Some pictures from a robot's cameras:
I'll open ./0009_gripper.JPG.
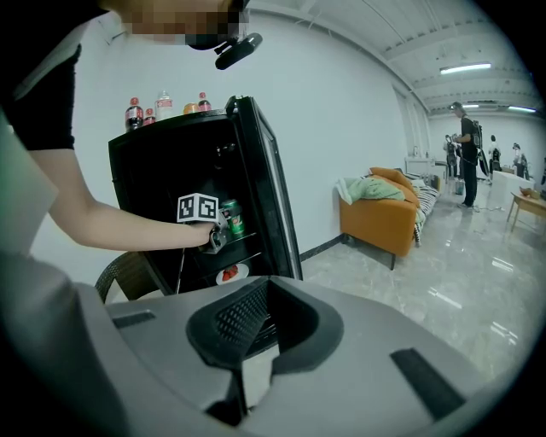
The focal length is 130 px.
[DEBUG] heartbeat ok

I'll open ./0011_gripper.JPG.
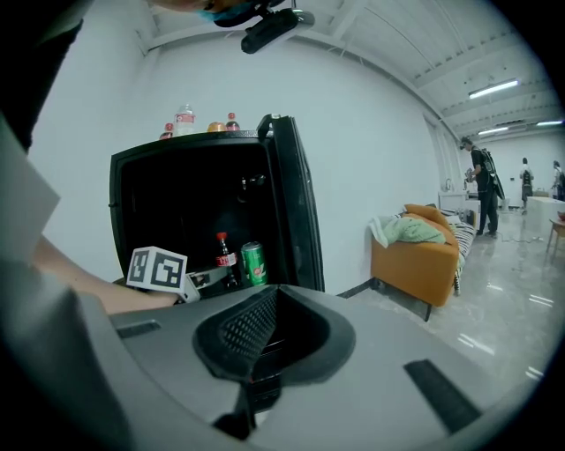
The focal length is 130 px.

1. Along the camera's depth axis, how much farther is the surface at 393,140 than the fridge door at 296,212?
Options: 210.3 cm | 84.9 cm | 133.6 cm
84.9 cm
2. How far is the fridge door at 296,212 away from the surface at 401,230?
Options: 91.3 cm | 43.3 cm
91.3 cm
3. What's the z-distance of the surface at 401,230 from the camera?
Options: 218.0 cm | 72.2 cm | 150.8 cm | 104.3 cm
72.2 cm
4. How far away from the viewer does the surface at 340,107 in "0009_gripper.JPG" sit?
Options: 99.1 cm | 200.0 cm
99.1 cm
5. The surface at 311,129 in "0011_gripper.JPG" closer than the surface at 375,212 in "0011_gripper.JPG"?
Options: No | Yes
Yes
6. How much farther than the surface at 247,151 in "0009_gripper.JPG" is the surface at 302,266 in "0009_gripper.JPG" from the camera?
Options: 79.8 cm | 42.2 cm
79.8 cm
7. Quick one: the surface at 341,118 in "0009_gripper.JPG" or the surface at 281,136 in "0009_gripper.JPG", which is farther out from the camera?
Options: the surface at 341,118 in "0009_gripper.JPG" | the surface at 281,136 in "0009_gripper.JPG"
the surface at 341,118 in "0009_gripper.JPG"
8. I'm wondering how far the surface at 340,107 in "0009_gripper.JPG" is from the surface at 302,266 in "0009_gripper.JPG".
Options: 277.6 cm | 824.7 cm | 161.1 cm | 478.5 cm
161.1 cm
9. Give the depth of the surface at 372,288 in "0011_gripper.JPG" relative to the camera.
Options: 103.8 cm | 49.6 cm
103.8 cm
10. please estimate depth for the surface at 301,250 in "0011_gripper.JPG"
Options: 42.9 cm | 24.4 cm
24.4 cm
